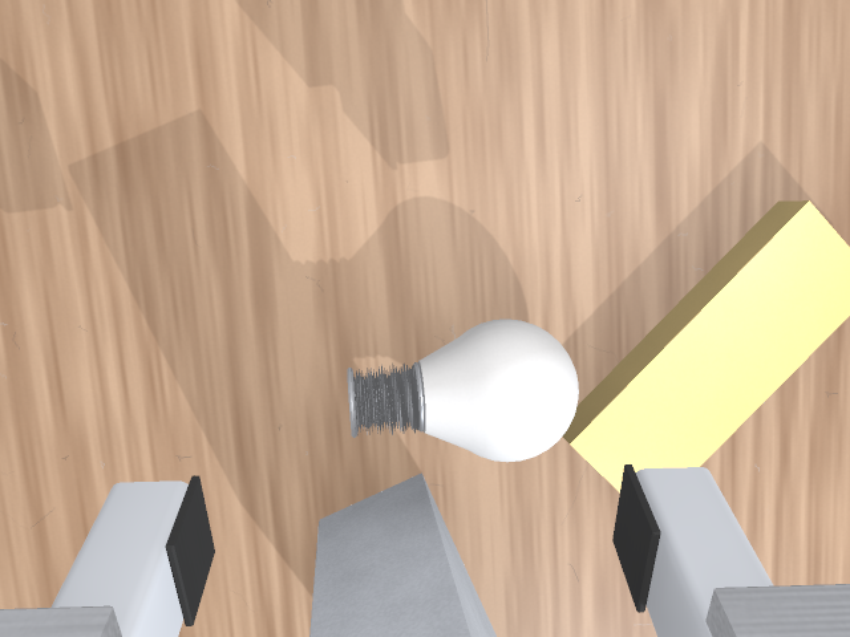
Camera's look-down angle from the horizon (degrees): 79
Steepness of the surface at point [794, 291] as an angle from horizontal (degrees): 0
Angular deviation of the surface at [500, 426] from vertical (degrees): 67
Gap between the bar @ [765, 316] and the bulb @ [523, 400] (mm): 7
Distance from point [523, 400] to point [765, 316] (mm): 71
